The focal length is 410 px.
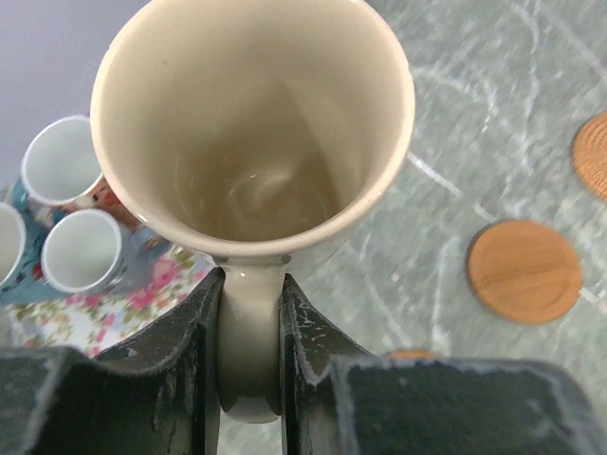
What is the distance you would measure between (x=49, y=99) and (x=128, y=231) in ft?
0.734

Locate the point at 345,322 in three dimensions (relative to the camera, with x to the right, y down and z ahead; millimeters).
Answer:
(37, 86, 372)

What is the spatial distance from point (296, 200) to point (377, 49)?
0.256 feet

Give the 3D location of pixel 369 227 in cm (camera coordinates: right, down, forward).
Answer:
(6.2, 0.1, 39.5)

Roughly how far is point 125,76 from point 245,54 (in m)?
0.043

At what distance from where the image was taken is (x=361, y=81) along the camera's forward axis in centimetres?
12.8

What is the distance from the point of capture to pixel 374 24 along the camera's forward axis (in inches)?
4.46

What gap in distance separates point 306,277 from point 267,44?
0.273 meters

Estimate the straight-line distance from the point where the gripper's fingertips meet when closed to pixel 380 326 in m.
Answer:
0.246

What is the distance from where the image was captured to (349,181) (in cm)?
15.8

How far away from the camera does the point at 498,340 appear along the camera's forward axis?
0.357m

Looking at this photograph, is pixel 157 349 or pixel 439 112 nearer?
pixel 157 349

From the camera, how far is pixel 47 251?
319 millimetres

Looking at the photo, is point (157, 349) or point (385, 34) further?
point (385, 34)

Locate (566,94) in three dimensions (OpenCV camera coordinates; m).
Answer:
(0.255, -0.129, 0.416)

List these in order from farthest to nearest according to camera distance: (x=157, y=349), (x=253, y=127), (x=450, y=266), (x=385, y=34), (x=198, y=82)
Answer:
(x=450, y=266), (x=253, y=127), (x=198, y=82), (x=385, y=34), (x=157, y=349)

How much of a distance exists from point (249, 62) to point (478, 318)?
0.311 meters

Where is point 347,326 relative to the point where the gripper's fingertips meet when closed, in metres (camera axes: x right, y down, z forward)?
(0.057, 0.070, 0.223)

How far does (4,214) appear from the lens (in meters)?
0.322

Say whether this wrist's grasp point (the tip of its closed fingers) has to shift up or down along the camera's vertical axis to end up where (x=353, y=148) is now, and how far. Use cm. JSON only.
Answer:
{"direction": "up", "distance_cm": 4.7}

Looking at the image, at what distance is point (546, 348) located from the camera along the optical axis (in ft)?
1.154

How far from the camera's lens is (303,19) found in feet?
0.412

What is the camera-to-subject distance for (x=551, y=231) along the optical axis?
372 mm

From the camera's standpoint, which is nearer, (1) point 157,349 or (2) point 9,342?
(1) point 157,349

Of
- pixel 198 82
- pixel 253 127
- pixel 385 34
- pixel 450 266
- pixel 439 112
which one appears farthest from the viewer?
pixel 439 112

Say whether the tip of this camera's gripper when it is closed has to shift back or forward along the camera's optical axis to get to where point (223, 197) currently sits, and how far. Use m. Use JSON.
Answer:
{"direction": "forward", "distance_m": 0.029}

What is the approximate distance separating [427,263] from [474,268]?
0.129 ft
